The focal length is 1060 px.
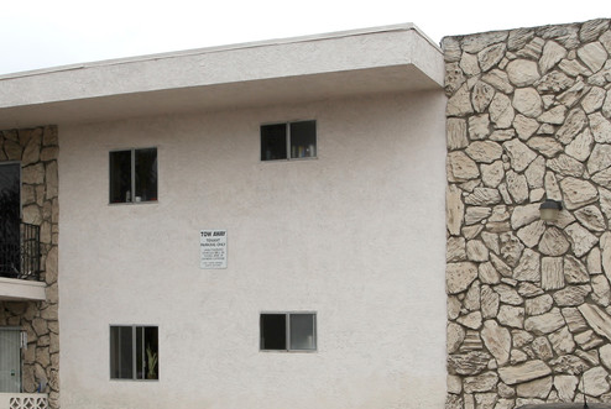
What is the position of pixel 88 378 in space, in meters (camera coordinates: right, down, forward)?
(-3.41, 2.74, 16.54)

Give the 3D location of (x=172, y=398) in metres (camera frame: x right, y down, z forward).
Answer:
(-1.99, 2.91, 15.78)

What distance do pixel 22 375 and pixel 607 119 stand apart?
10.0m

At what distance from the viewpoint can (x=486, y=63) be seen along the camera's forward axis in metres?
14.1

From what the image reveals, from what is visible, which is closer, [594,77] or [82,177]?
[594,77]

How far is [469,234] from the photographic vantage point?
13914 millimetres

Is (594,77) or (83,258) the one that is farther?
(83,258)

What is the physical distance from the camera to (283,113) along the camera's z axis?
50.3 feet

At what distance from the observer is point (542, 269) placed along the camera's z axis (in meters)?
13.5

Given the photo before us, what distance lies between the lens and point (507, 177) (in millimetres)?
13851

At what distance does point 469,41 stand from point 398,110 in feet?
4.28

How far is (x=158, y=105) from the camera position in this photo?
51.6 feet

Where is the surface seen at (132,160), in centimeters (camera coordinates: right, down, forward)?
(-269, -69, 1660)

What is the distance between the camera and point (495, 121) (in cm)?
1397

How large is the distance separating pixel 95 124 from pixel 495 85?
6.50 m

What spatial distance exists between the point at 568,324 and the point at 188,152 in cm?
620

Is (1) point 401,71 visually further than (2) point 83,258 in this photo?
No

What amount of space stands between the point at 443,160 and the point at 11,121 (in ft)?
23.7

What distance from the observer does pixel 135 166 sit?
16.6m

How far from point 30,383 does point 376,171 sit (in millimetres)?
6865

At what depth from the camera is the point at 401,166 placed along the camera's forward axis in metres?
14.4
